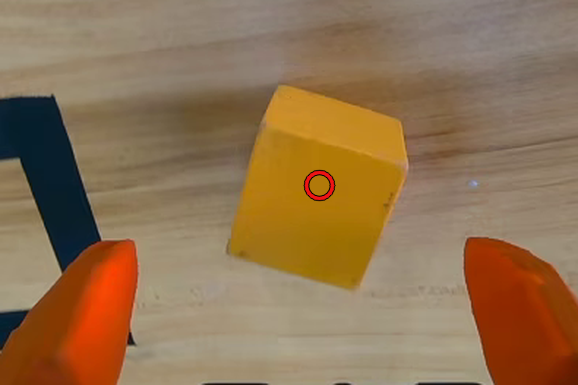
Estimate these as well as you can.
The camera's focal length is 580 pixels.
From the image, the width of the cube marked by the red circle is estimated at 4 centimetres.
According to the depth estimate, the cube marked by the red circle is 15 centimetres from the camera.
